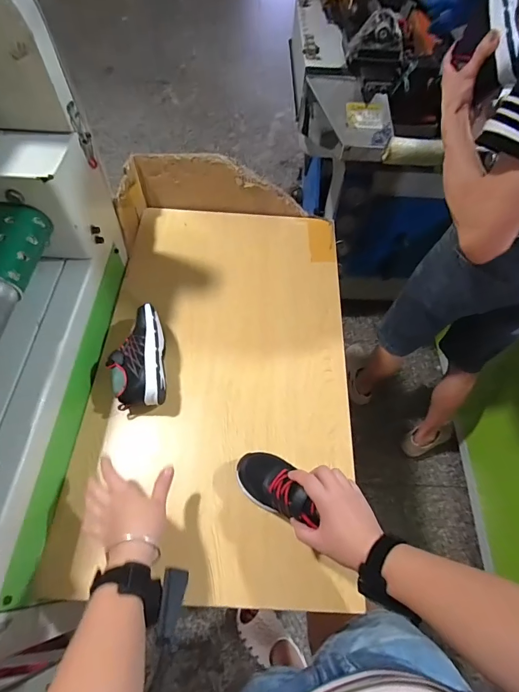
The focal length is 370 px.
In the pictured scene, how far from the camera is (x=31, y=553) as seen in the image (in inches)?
20.38

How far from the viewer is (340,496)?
0.509 metres

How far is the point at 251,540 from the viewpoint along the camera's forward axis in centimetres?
56.8

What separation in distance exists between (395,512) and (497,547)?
30.5 cm

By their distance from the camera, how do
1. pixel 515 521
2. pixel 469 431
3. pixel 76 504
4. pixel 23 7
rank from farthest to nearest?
1. pixel 469 431
2. pixel 515 521
3. pixel 76 504
4. pixel 23 7

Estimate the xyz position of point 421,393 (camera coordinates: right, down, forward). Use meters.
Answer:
(0.666, 0.194, 1.528)

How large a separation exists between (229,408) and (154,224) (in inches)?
19.58

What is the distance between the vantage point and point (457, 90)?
619 millimetres

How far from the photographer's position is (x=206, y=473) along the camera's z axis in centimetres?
61.7

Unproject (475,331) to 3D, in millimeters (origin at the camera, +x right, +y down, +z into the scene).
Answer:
(615, -40, 1059)

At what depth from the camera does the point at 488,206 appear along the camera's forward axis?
0.500m

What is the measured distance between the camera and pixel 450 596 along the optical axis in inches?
14.72

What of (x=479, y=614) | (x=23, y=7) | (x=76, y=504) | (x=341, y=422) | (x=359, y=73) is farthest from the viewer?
(x=359, y=73)

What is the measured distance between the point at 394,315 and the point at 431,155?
1.317 ft

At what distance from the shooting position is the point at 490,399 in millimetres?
1224

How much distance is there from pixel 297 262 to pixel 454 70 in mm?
431

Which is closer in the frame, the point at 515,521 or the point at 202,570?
the point at 202,570

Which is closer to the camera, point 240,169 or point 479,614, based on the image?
point 479,614

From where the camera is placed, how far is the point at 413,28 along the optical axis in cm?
104.6

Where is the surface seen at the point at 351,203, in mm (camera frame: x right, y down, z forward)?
(295, -458, 1193)

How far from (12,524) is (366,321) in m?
1.542

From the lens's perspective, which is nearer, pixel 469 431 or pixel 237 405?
pixel 237 405

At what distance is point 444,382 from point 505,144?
848mm
